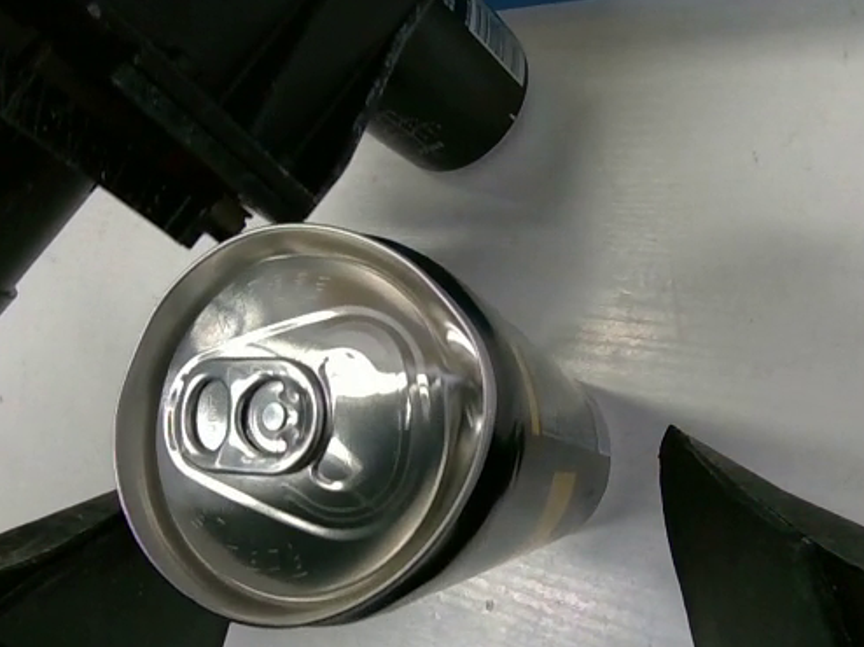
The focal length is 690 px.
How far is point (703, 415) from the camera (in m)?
0.21
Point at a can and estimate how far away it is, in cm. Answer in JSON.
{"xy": [343, 441], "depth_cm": 8.8}
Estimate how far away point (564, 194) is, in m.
0.23
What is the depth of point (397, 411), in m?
0.09
